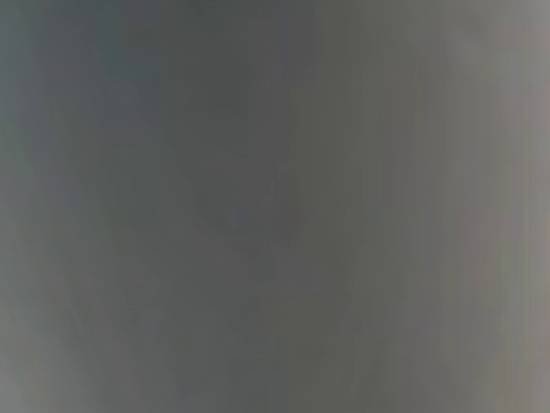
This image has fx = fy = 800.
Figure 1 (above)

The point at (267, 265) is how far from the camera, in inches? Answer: ~1.9 in
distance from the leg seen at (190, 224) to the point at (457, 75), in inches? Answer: ~0.7 in
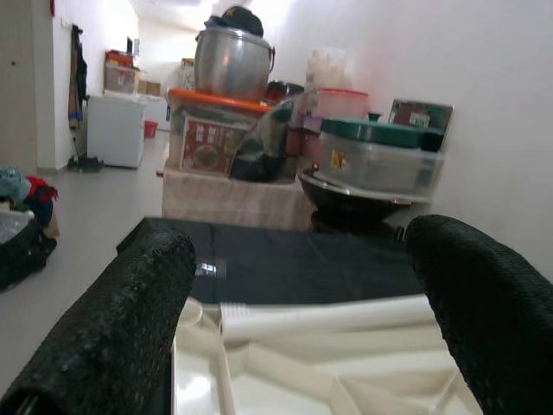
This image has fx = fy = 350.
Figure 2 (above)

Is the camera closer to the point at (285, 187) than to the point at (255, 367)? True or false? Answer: false
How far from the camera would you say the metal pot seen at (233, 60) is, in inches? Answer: ~47.9 in
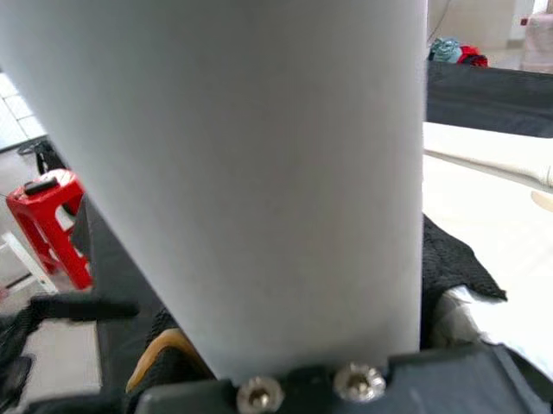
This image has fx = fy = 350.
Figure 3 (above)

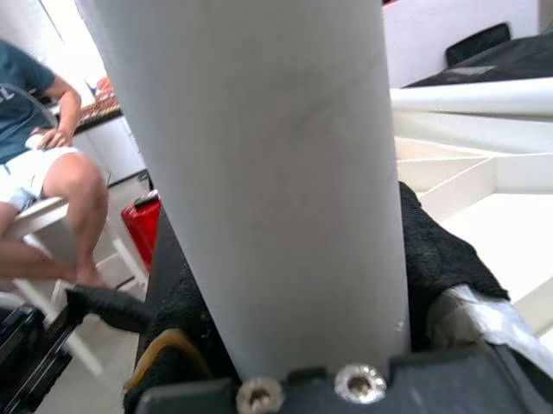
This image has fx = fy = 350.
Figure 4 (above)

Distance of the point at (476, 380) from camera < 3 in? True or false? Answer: true
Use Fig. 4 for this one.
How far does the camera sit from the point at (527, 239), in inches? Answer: ~9.5 in
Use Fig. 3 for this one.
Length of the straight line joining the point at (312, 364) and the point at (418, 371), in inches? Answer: ~0.8 in
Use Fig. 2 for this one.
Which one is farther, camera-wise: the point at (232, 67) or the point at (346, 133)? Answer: the point at (232, 67)
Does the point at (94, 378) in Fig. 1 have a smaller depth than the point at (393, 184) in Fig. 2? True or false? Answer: true
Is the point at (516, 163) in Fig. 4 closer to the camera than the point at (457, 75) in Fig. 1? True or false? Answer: false
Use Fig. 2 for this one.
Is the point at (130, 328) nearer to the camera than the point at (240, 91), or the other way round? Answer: the point at (130, 328)
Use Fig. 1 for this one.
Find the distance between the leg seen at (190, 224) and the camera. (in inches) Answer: ~1.8 in
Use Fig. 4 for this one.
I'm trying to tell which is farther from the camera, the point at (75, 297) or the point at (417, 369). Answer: the point at (75, 297)
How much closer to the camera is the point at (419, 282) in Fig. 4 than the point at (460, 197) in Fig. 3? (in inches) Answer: 11.7 in
